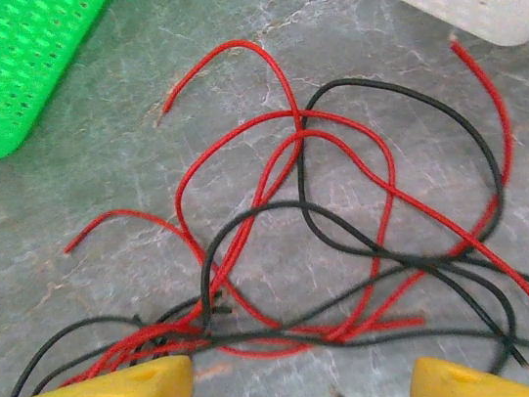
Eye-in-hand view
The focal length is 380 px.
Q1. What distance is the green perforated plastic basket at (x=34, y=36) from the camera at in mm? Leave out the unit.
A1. 217

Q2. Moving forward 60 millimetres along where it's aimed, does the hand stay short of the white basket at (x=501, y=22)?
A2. Yep

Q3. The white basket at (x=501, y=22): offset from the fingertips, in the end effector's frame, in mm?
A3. right by 93; up by 83; forward by 135

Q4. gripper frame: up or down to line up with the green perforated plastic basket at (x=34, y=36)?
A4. up

